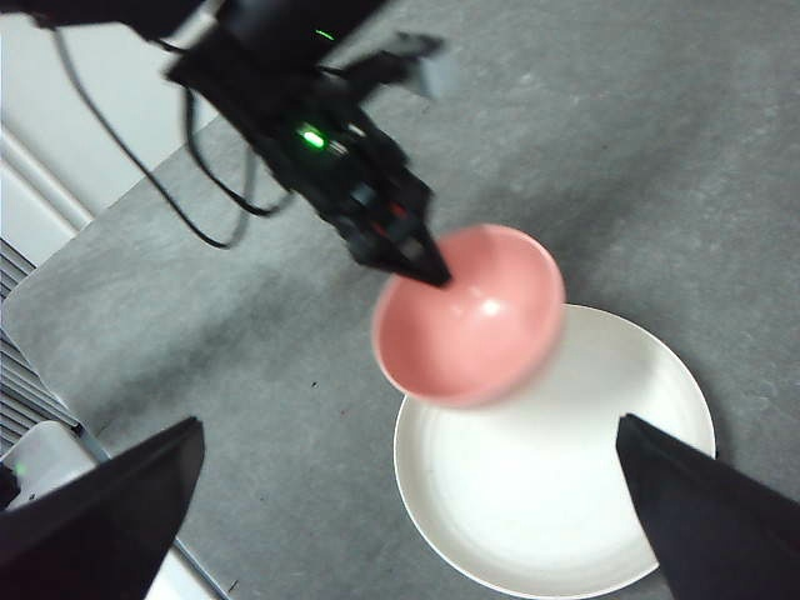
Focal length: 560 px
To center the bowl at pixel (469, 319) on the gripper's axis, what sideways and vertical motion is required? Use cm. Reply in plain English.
To center the bowl at pixel (469, 319) on the tool axis, the gripper moves 4.0 centimeters to the right and 8.0 centimeters down.
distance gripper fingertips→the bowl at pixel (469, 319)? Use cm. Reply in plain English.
The separation between the fingertips and the bowl at pixel (469, 319) measures 26.4 centimeters.
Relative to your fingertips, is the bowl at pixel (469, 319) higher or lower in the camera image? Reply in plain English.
The bowl at pixel (469, 319) is higher in the camera image.
